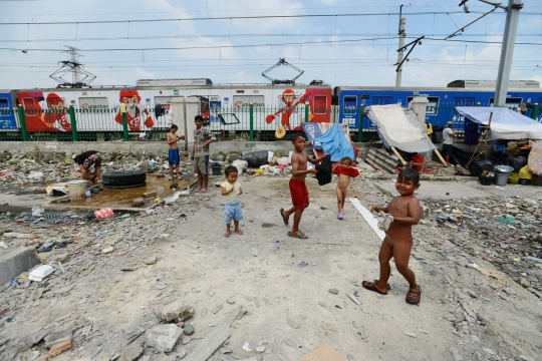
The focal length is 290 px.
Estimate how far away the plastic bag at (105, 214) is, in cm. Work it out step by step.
Edge pixels: (94, 215), (113, 212)
True span ≈ 36.7 cm
Apparent span = √((113 − 94)² + (215 − 212)²) = 19 px
Depth = focal length × true span / apparent span = 290 × 36.7 / 19 = 560.2 cm
